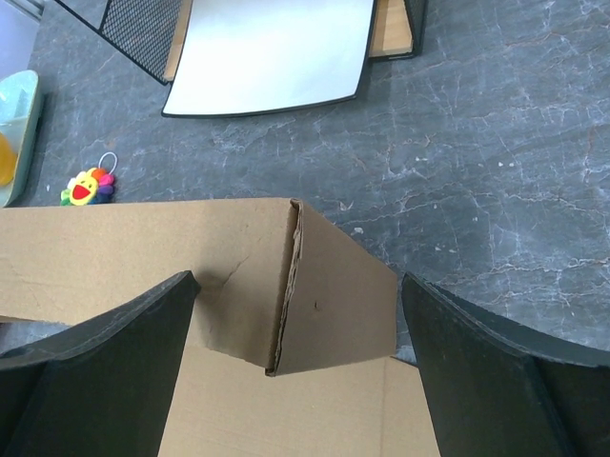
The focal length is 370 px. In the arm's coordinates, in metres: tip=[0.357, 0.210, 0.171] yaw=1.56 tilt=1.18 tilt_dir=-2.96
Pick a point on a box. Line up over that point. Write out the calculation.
Box: at (295, 300)
Spot straight below the gripper: (298, 281)
Error right in the picture ≈ 0.003 m
Error up in the picture ≈ -0.009 m
Picture right, in the arm's axes = (cos(yaw), sin(yaw)) = (cos(1.56), sin(1.56)) = (0.011, 1.000)
Picture up, in the arm's axes = (-sin(yaw), cos(yaw)) = (-1.000, 0.011)
Move = error right × picture right + error up × picture up = 0.003 × (0.011, 1.000) + (-0.009) × (-1.000, 0.011) = (0.009, 0.003) m
Goal = tip + move = (0.357, 0.210) + (0.009, 0.003) = (0.366, 0.213) m
Length of the move = √(0.009² + 0.003²) = 0.009 m
Lined up already (within 0.02 m)? 0.009 < 0.02, so yes
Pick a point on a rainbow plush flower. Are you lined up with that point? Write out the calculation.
Rainbow plush flower: at (91, 188)
Spot straight below the gripper: (298, 281)
Error right in the picture ≈ -0.338 m
Error up in the picture ≈ 0.146 m
Picture right, in the arm's axes = (cos(yaw), sin(yaw)) = (cos(1.56), sin(1.56)) = (0.011, 1.000)
Picture up, in the arm's axes = (-sin(yaw), cos(yaw)) = (-1.000, 0.011)
Move = error right × picture right + error up × picture up = -0.338 × (0.011, 1.000) + 0.146 × (-1.000, 0.011) = (-0.150, -0.336) m
Goal = tip + move = (0.357, 0.210) + (-0.150, -0.336) = (0.207, -0.126) m
Length of the move = √((-0.150)² + (-0.336)²) = 0.368 m
Lined up (within 0.02 m)? 0.368 ≥ 0.02, so no
